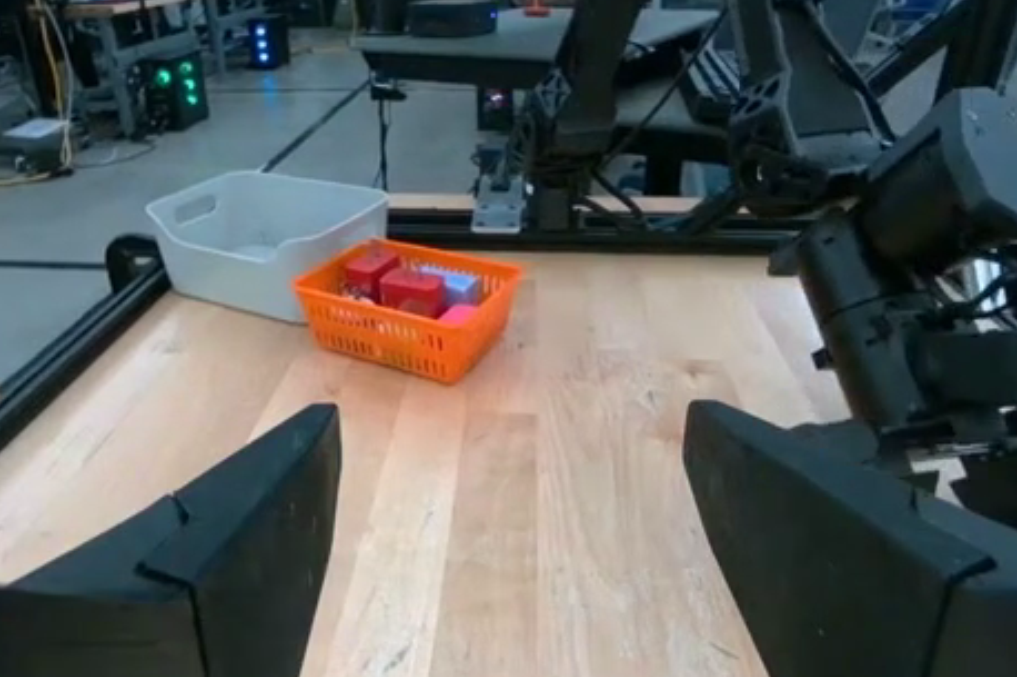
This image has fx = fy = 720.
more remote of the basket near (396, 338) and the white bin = white bin
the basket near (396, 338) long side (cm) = 15.7
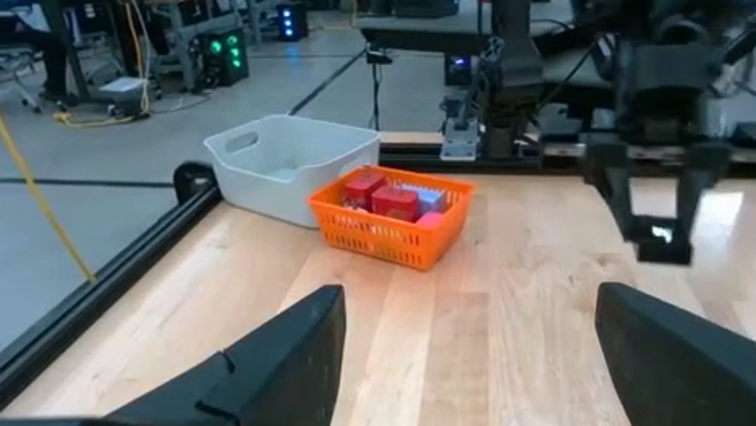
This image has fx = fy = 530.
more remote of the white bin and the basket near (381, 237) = white bin
